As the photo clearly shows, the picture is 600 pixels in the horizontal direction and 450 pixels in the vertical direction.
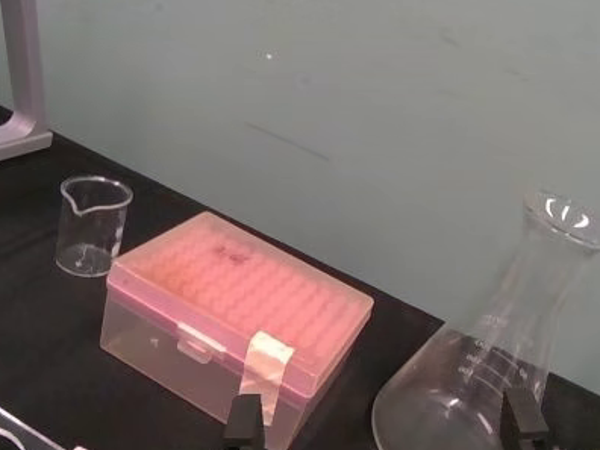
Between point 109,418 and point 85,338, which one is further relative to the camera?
point 85,338

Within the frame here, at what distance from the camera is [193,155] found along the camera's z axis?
0.781 meters

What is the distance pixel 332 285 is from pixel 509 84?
37.6 centimetres

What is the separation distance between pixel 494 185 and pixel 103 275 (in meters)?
0.434

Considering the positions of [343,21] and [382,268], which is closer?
[343,21]

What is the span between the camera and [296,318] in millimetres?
302

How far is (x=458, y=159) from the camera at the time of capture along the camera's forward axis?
64.6cm

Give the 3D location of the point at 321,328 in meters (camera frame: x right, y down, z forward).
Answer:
(0.011, 0.052, 0.302)

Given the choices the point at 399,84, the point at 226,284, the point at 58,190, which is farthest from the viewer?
the point at 399,84

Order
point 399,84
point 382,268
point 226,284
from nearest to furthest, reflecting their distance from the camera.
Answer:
point 226,284
point 399,84
point 382,268

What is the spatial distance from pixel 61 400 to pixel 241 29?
512 mm

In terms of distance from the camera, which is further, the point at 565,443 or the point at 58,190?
the point at 58,190

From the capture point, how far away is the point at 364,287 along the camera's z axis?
436 millimetres

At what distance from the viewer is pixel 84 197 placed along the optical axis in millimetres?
365

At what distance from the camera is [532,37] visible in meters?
0.572

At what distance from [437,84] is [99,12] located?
0.435 meters

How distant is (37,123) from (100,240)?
6.47 inches

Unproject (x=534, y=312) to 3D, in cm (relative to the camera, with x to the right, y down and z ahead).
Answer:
(10.4, 3.9, 26.0)

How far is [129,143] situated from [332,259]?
0.315m

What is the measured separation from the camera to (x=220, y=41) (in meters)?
0.707

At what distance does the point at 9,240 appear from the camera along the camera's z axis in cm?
37.3

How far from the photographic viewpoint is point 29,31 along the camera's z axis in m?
0.413

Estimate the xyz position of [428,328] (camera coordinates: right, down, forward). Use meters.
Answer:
(0.089, 0.072, 0.413)
